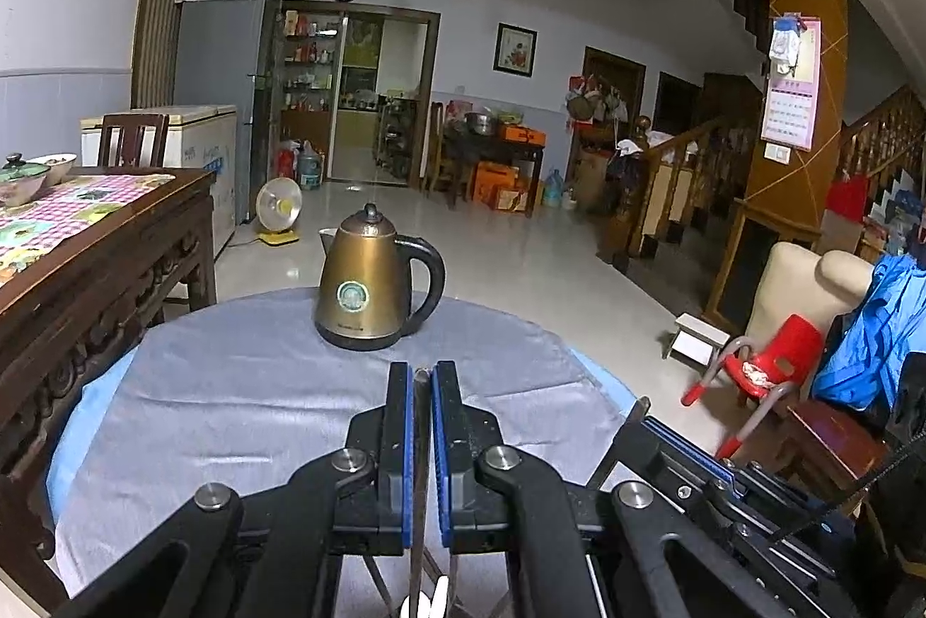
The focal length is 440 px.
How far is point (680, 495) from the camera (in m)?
0.114
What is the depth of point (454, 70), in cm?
451.4
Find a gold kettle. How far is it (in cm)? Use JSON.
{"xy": [362, 311], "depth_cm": 69.6}
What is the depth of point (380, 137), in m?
5.018
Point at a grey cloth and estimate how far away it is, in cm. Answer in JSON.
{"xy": [232, 394], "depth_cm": 55.5}
